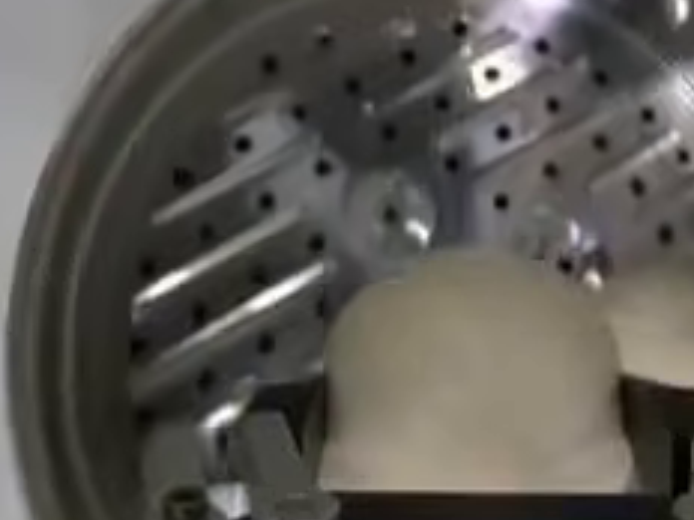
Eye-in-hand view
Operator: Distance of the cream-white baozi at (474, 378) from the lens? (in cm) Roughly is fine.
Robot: Close to 23 centimetres.
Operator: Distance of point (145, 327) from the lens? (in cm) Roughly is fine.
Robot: Close to 37 centimetres.
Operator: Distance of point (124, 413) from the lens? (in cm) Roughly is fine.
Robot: Close to 36 centimetres.
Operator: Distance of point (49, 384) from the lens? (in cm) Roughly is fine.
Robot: Close to 31 centimetres.
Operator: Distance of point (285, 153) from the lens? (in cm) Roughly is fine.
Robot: Close to 38 centimetres.
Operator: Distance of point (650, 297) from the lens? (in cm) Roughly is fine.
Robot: Close to 35 centimetres.
